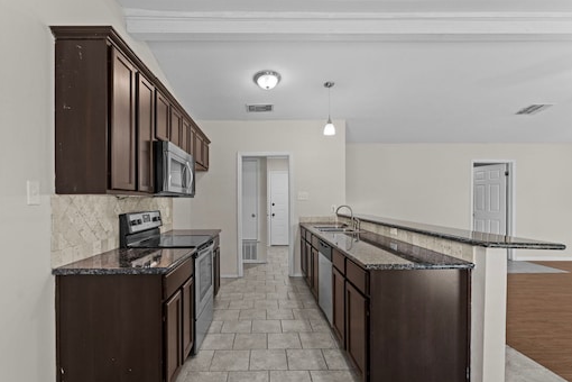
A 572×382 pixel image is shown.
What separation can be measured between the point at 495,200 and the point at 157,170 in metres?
6.78

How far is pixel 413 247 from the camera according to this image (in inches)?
103

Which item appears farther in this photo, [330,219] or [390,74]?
[330,219]

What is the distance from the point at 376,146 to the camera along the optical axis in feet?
22.6

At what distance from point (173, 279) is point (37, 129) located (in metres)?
1.10

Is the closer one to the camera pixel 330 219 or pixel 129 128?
pixel 129 128

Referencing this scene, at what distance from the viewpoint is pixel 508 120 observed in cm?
586

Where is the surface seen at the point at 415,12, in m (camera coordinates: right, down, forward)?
(1.10, -1.52, 3.06)

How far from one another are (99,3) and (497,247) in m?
3.04

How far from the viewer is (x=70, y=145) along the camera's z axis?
6.08 ft

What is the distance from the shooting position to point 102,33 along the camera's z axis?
1.84 m

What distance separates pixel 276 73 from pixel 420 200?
13.9 ft

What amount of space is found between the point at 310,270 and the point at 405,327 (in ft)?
7.82

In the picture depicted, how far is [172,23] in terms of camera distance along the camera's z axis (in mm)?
2975

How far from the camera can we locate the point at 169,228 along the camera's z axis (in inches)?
168

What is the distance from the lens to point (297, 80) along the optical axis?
4273 millimetres

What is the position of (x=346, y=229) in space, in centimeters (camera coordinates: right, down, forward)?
(74, 49, 434)

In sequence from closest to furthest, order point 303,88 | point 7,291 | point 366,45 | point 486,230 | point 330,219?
1. point 7,291
2. point 366,45
3. point 303,88
4. point 330,219
5. point 486,230

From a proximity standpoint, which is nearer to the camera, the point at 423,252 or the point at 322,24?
the point at 423,252

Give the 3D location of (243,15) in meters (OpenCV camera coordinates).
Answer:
(-0.37, -1.51, 2.99)

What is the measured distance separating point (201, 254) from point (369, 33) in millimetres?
2425

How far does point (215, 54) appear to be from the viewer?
3.70 m

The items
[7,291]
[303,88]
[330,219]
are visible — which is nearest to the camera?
[7,291]
